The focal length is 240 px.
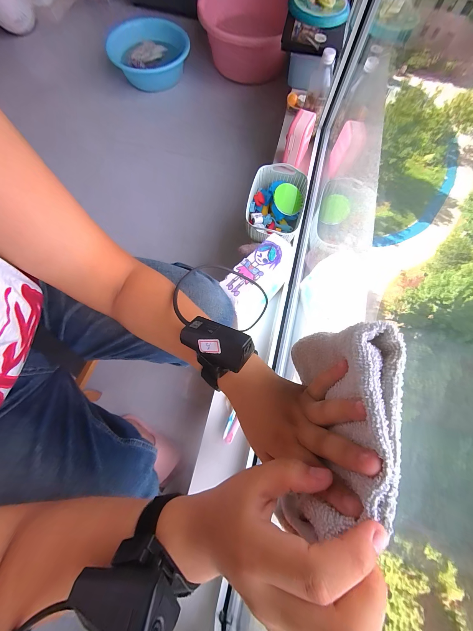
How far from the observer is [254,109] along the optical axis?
40.90 inches

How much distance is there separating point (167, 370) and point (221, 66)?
1.287 metres

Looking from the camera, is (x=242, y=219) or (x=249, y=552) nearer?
(x=249, y=552)

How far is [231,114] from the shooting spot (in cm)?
107.1

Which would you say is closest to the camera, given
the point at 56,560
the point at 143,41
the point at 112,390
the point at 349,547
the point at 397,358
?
the point at 349,547

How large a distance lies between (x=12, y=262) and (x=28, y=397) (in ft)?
0.827

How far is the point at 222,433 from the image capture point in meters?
0.571

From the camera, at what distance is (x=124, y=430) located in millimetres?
420

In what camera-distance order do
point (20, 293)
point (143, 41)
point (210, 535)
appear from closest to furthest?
point (210, 535) < point (20, 293) < point (143, 41)

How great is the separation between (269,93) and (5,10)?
3.744 ft

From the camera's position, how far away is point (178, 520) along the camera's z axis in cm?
18.3

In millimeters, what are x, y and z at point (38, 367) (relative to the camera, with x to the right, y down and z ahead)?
(-296, 77, 357)

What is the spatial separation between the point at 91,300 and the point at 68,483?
0.763ft

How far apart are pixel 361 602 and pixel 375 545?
2.3cm

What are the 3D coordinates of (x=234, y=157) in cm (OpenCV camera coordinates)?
(-1.0, -78.5, 117.7)

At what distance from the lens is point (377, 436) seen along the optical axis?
0.132 metres

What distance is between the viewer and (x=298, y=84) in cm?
82.2

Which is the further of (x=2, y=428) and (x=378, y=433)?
(x=2, y=428)

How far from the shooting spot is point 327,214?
718mm

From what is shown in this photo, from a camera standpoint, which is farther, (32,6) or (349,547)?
(32,6)

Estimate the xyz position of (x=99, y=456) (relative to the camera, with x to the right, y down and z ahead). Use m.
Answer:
(-0.197, 0.202, 0.345)

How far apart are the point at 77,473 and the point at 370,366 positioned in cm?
37.8

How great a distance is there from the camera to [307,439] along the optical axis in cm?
19.6
